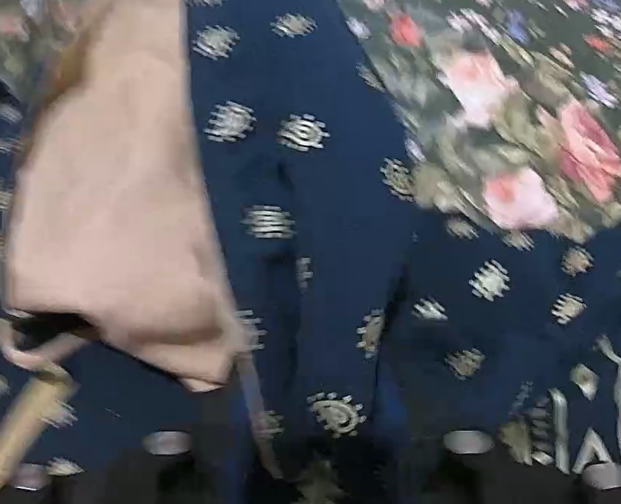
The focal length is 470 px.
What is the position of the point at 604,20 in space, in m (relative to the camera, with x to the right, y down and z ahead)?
(0.224, -0.174, 0.273)

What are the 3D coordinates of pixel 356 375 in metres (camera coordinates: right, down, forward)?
(0.010, 0.027, 0.099)

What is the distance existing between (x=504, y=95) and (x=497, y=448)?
0.642 ft

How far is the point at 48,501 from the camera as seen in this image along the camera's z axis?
0.210 ft

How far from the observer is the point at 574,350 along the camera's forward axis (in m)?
0.129

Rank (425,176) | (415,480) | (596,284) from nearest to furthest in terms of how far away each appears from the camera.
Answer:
(415,480) < (596,284) < (425,176)

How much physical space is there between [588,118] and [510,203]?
0.282ft

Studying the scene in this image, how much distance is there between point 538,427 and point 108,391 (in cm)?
14.8

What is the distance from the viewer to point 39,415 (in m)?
0.152

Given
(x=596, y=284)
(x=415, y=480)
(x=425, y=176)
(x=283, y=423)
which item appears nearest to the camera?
(x=415, y=480)

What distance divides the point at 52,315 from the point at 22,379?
0.044 metres

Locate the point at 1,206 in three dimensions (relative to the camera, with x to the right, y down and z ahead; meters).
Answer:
(-0.128, -0.017, 0.163)

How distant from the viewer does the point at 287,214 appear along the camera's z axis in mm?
113

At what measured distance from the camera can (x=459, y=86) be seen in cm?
21.9

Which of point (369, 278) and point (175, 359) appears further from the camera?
point (175, 359)

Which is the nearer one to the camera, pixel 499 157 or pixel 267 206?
pixel 267 206

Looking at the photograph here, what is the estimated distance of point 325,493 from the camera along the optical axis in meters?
0.113

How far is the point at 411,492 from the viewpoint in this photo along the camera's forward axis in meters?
0.073

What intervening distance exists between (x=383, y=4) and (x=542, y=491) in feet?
0.806

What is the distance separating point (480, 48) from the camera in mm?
227

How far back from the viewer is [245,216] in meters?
0.112

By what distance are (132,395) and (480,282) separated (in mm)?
125

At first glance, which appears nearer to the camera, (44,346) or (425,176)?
(44,346)
